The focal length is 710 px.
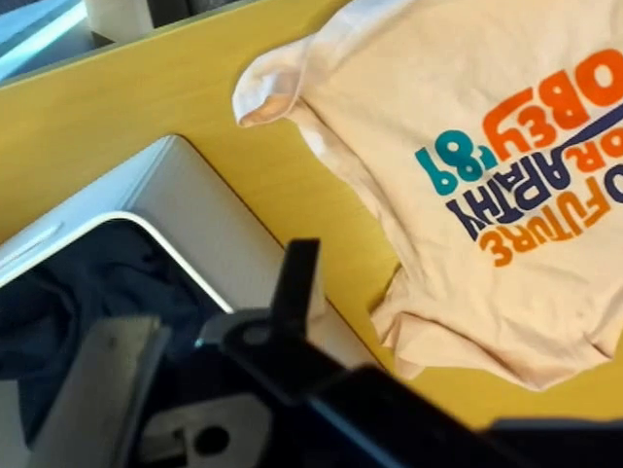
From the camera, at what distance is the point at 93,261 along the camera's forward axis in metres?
0.644

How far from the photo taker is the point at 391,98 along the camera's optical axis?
1.977ft

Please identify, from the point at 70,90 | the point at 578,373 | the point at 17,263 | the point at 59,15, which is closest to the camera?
the point at 17,263

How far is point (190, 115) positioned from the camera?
0.631m

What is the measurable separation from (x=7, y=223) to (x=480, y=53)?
0.466 metres

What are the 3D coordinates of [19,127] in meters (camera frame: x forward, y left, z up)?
(0.654, 0.253, 0.094)

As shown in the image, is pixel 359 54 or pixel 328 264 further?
pixel 328 264

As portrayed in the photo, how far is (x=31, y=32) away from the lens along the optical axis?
1.035m

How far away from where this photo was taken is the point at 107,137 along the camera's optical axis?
2.133 ft

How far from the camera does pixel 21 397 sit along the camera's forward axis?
68.5 cm

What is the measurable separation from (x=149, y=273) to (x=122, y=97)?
15.4 cm

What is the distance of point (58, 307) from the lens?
66.8 centimetres

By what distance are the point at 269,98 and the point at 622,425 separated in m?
0.528

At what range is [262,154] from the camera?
643 mm

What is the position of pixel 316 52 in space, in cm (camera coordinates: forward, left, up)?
(58.0, -0.4, 14.9)

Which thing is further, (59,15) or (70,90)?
(59,15)

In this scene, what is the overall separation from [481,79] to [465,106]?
2.8cm

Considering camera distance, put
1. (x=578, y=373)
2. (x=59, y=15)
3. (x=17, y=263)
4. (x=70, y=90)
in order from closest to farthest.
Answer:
(x=17, y=263) → (x=70, y=90) → (x=578, y=373) → (x=59, y=15)

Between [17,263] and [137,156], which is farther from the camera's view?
[137,156]

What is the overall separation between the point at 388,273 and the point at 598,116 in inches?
9.73

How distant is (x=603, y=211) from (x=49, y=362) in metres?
0.517

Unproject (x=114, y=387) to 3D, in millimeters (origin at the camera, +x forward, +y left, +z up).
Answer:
(106, 27, -21)

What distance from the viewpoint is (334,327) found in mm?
692
